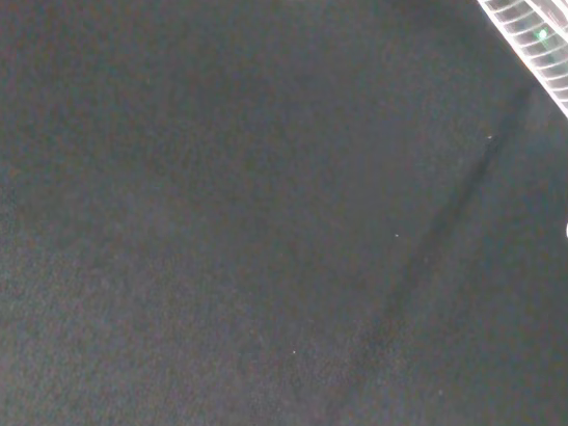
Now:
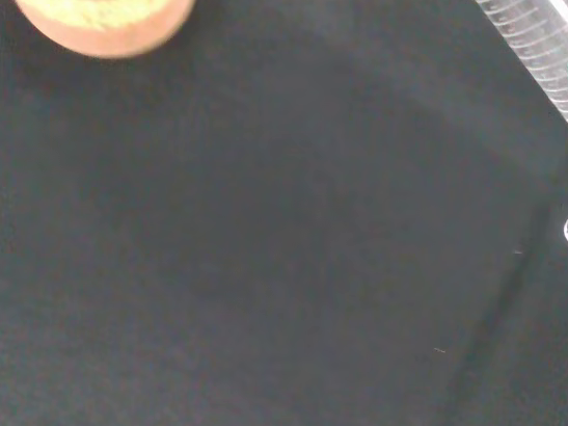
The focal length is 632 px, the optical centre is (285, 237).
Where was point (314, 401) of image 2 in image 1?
[257, 278]
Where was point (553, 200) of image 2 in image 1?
[525, 78]
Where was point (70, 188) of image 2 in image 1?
out of view
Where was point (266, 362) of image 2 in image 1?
[209, 236]
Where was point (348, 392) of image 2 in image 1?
[294, 270]
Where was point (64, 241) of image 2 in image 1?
out of view
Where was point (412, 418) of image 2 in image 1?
[357, 298]
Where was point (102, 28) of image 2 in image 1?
out of view
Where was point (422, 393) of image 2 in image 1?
[369, 274]
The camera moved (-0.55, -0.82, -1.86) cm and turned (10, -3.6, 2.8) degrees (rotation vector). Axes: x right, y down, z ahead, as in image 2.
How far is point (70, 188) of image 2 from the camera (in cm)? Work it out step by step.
In image 1: out of view, so can't triangulate
Depth ≈ 26.9 cm
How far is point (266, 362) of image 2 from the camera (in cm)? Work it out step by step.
In image 1: (209, 236)
Lens distortion: small
With the camera's turn undone = (209, 236) rotated by (-10, 3.6, -2.8) degrees = (251, 350)
Disparity in x = 251 − 266 = -15 px
Pixels from centre = 251 − 285 = -34 px
Depth = (focal length × move right − pixels from centre × move ahead) ÷ disparity = (632 × (-0.55) − (-34) × (-1.86)) ÷ (-15) = (-347.6 − 63.24) ÷ (-15) = -410.84 ÷ (-15) = 27.4 cm
